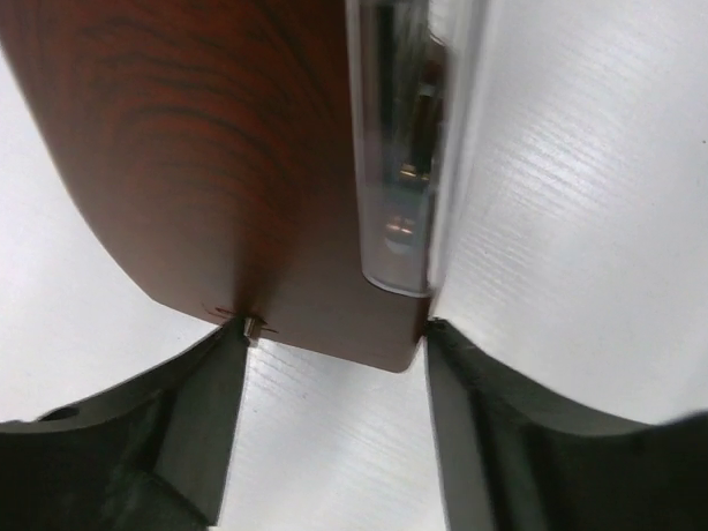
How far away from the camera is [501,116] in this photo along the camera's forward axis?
0.19 meters

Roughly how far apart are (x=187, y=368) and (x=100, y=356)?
13.7 cm

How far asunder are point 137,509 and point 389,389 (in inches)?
5.69

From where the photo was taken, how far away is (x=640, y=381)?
0.20 meters

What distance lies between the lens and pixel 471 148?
190 mm

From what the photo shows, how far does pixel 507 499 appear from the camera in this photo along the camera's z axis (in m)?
0.07

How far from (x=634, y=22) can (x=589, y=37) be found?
19mm

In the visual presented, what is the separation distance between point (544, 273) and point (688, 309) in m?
0.07

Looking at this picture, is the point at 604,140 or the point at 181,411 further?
the point at 604,140

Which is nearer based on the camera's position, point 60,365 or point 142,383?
point 142,383

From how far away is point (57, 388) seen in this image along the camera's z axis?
210 millimetres

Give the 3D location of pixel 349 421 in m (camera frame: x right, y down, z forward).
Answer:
(-0.002, 0.073, 0.209)

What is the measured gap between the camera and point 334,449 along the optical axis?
21.1cm

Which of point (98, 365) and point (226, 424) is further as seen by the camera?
point (98, 365)

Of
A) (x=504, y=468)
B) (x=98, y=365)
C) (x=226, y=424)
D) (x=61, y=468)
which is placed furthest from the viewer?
(x=98, y=365)

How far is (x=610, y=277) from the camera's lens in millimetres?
197

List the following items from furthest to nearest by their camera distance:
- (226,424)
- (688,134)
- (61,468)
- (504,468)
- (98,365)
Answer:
(98,365), (688,134), (226,424), (504,468), (61,468)

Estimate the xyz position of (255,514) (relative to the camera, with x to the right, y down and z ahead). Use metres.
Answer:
(-0.048, 0.122, 0.217)

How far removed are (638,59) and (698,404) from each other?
157mm

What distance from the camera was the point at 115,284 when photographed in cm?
20.2

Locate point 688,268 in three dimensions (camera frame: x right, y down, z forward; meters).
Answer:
(0.148, 0.001, 0.195)

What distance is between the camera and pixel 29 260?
0.661 ft

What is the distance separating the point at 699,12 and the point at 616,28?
33 millimetres
